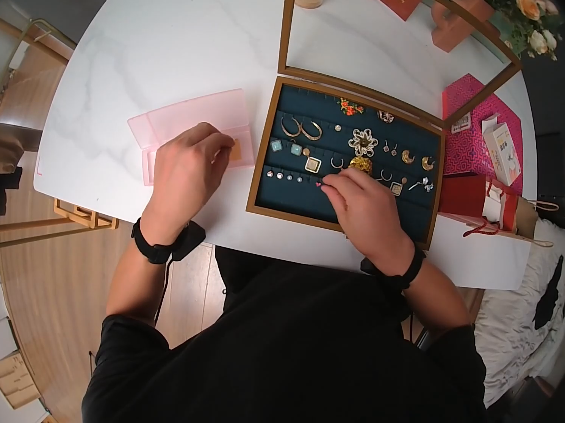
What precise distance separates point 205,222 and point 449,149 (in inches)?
19.65

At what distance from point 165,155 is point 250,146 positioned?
0.580 feet

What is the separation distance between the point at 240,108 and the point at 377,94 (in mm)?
253

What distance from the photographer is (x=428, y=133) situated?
378 mm

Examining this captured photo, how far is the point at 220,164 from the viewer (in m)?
0.299

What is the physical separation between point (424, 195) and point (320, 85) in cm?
28.0

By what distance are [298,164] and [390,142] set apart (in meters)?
0.178

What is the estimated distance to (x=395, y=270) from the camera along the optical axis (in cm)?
29.1

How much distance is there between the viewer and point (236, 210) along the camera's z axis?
1.330ft

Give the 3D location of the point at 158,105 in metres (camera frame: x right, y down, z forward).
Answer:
(-0.243, -0.213, 0.378)

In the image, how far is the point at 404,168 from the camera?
15.13 inches

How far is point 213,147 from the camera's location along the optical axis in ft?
0.842

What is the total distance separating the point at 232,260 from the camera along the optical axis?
49.5cm

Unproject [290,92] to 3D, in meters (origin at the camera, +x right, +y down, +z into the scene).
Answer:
(0.015, -0.209, 0.370)

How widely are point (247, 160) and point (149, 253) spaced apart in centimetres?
22.6

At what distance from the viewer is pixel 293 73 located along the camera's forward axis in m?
0.350

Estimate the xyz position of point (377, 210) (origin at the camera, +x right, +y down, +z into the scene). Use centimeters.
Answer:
(11.6, -0.1, 26.8)

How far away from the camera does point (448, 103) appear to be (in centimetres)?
37.4
